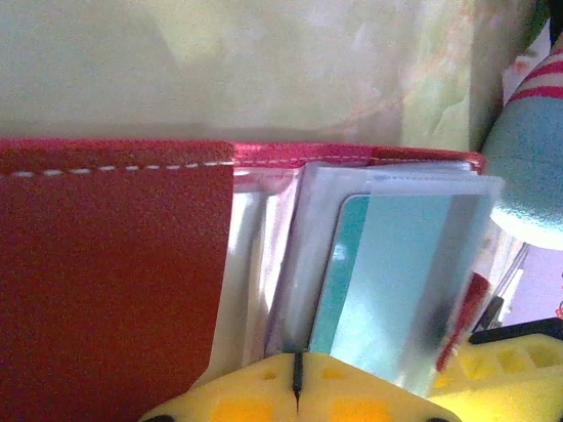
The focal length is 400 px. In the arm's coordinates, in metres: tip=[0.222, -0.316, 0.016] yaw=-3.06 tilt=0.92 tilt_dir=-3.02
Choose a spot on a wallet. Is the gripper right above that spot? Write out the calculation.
Wallet: pixel (99, 245)
Where the gripper would land: (286, 343)
Error right in the picture ≈ -0.037 m
Error up in the picture ≈ 0.044 m
Picture right, in the arm's axes = (cos(yaw), sin(yaw)) = (cos(-3.06), sin(-3.06)) = (-0.997, -0.082)
Picture up, in the arm's axes = (-sin(yaw), cos(yaw)) = (0.082, -0.997)
Move = error right × picture right + error up × picture up = -0.037 × (-0.997, -0.082) + 0.044 × (0.082, -0.997) = (0.040, -0.041) m
Goal = tip + move = (0.222, -0.316) + (0.040, -0.041) = (0.262, -0.357) m
Length of the move = √(0.040² + (-0.041)²) = 0.057 m
Lined up (within 0.02 m)? 0.057 ≥ 0.02, so no
